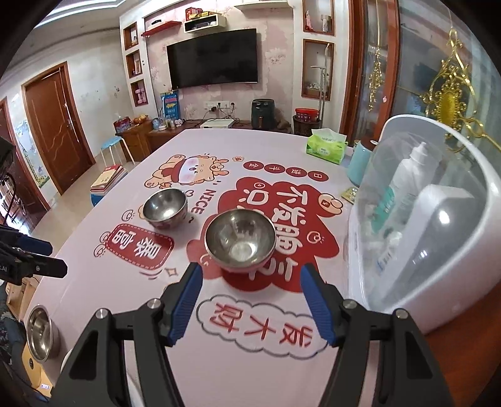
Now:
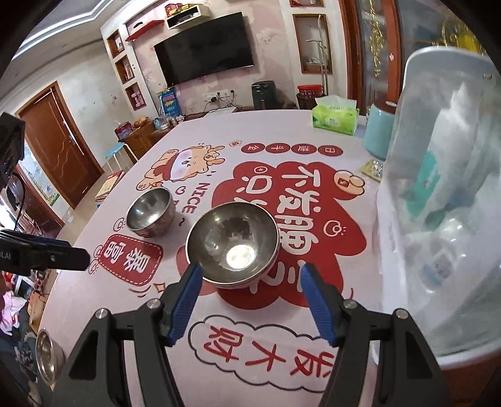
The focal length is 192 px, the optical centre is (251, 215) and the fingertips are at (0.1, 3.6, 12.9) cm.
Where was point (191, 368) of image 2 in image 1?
[198, 339]
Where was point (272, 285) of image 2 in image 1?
[266, 274]
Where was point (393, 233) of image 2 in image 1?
[357, 242]
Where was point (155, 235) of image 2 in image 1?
[168, 228]
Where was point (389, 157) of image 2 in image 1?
[361, 187]
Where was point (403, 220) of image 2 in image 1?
[366, 233]
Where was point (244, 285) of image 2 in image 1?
[245, 272]
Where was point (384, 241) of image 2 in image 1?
[351, 248]
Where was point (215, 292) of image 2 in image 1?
[220, 277]
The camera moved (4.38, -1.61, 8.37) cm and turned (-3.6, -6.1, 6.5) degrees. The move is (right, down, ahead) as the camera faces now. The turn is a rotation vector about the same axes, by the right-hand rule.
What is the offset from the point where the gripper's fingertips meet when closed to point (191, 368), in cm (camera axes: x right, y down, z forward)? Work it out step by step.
Match in image 1: (198, 339)
Lens distortion: too large to triangulate
Depth: about 18.4 cm
Right of the camera: about -8.0 cm
Down from the camera: about 20.3 cm
From the fingertips = (right, down, depth) - fingertips = (-8.0, 20.3, 18.4) - (0.1, 3.6, 12.9) = (-8.1, 16.7, 5.5) cm
Between the fingers? no
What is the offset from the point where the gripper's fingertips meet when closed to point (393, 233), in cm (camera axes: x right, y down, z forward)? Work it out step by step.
Match in image 1: (357, 242)
Lens distortion: too large to triangulate
Depth: about 14.6 cm
Right of the camera: about 13.5 cm
Down from the camera: about 1.7 cm
From the fingertips = (right, down, depth) - fingertips = (13.5, 1.7, 14.6) - (0.1, 3.6, 12.9) = (13.4, -1.9, 1.7) cm
Between the fingers? no
